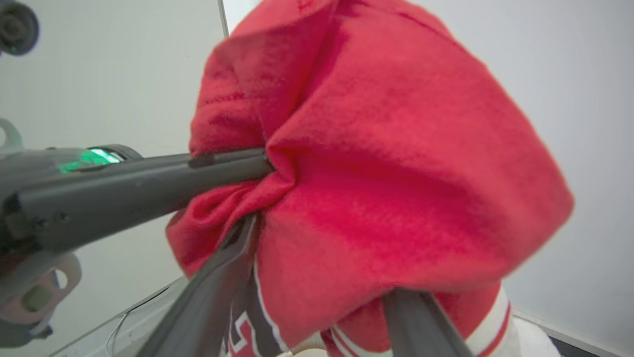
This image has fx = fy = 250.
Operator: In terms of distance from the camera, by what margin does point (x=129, y=115) exceed point (x=494, y=17) (centimetres)?
Robot: Close to 12.8 centimeters.
Operator: Please tell me the depth of point (x=120, y=110) as seen from the camera. Answer in centimetres.
Robot: It's 57.5 centimeters away.
Operator: Work out how far point (x=104, y=333) is from the camera's viewpoint. Answer in centimetres.
Robot: I'd say 57.1 centimeters.
